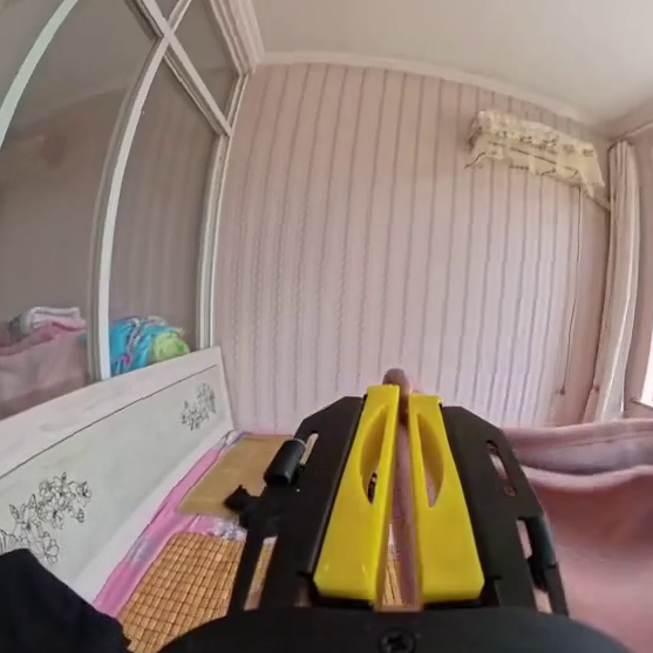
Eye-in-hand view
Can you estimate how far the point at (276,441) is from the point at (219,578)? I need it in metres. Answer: about 1.07m
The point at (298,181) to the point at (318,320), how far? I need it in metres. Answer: about 0.91m
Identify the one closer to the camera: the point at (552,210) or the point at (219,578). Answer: the point at (219,578)
